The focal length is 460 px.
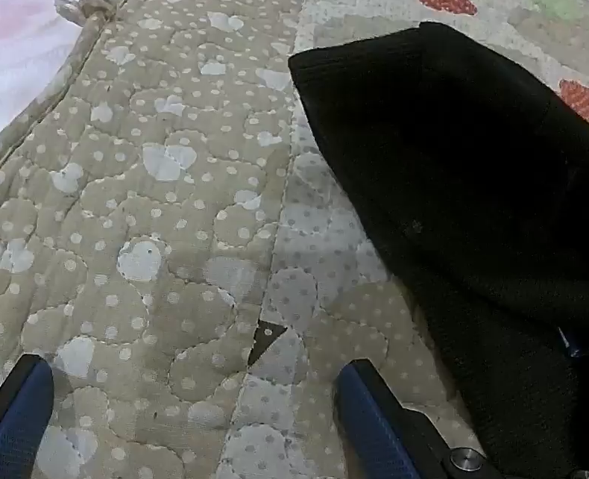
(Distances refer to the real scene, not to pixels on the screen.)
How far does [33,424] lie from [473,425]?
0.107 m

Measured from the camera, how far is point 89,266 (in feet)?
0.375

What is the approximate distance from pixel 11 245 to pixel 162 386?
59mm

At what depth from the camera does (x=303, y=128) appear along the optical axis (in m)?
0.165

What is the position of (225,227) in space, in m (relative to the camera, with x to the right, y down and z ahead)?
(-0.020, -0.004, 0.132)

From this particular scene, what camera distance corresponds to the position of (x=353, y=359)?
11.5 centimetres

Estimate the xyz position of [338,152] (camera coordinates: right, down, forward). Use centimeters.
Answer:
(1.5, -2.8, 14.8)

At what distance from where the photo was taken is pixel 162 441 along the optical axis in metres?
0.093

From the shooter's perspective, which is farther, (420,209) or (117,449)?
(420,209)

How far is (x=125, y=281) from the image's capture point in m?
0.115

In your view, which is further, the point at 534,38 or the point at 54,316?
the point at 534,38

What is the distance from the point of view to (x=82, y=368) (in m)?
0.098

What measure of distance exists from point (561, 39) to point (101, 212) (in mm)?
336

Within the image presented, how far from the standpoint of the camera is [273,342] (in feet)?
0.374

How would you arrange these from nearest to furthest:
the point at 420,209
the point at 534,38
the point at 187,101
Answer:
the point at 420,209, the point at 187,101, the point at 534,38

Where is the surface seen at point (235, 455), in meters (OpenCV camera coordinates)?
(-0.011, 0.048, 0.095)

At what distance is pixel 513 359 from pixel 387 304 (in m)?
0.041

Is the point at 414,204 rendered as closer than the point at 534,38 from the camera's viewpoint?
Yes

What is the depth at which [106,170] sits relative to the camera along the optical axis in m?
0.135

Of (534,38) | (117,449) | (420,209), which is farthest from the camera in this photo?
(534,38)

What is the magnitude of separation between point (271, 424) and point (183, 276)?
4.6 cm

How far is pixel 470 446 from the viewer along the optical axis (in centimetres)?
10.4
